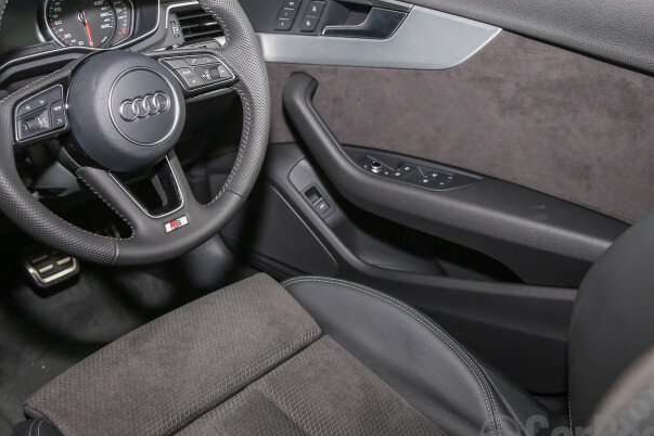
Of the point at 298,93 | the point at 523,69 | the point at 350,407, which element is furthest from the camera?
the point at 298,93

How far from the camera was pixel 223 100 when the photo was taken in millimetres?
1730

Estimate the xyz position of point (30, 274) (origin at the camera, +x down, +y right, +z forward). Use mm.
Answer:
(160, -842, 1955)

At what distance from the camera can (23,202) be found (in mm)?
1024

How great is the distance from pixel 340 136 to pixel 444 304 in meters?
0.48

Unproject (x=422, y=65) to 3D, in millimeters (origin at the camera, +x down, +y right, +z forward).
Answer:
(-338, 211, 1507)

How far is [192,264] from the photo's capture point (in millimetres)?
2097

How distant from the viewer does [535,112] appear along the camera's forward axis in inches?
55.3

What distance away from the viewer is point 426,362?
1.15 m

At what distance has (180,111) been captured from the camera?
47.8 inches

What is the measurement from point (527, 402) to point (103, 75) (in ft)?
2.94

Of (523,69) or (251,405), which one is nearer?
(251,405)

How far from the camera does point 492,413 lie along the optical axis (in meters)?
1.07

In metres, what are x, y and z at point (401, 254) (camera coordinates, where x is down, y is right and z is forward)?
(0.09, 0.19, 1.77)

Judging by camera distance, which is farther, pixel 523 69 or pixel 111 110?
pixel 523 69

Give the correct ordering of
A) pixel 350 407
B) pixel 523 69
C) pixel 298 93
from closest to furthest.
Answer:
1. pixel 350 407
2. pixel 523 69
3. pixel 298 93

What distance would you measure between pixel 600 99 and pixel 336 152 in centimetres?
62

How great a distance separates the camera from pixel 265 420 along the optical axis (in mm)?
1088

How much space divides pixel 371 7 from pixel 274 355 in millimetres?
821

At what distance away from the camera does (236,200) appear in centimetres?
123

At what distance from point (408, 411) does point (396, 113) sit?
0.73 meters

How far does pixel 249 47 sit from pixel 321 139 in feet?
1.51

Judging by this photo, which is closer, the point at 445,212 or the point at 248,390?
the point at 248,390
